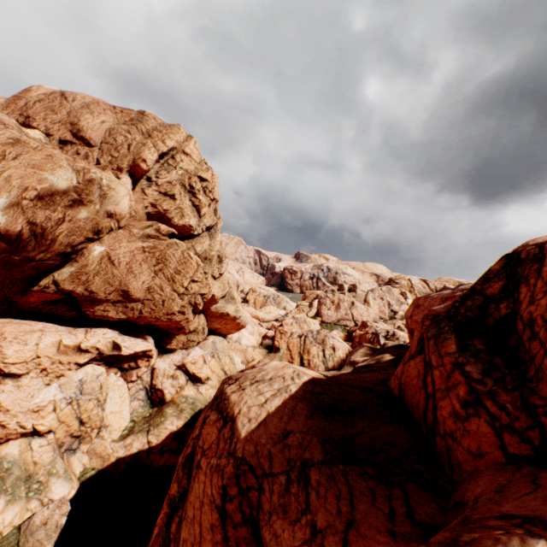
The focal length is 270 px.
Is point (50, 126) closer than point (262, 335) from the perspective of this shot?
Yes

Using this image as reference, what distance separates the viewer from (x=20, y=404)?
749 inches

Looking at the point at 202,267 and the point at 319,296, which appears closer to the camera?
the point at 202,267

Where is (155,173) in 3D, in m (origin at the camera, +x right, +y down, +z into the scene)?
(-12.75, -10.90, 29.67)

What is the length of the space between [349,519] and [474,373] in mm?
5462

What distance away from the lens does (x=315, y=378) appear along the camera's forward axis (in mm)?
13477

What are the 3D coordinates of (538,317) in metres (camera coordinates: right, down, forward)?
(7.22, 1.20, 7.46)

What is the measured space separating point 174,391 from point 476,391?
28.8m

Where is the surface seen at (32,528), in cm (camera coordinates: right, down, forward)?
(-1483, 1567, 1680)

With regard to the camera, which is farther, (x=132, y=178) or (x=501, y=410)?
(x=132, y=178)

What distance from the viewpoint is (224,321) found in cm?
3662

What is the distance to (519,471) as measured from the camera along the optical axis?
618 cm

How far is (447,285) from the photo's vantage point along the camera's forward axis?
66.8 m

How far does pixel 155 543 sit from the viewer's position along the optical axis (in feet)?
45.8

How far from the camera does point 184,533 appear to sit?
37.7 ft

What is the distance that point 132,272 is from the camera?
24531mm

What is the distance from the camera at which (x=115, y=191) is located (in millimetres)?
24484

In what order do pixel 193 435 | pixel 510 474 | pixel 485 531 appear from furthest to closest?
pixel 193 435 > pixel 510 474 > pixel 485 531

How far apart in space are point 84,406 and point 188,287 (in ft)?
43.3

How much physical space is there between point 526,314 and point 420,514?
20.4 feet

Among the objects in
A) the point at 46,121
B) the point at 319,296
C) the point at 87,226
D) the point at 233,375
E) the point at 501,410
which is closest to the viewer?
the point at 501,410

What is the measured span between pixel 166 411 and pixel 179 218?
2015cm

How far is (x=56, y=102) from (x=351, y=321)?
174ft
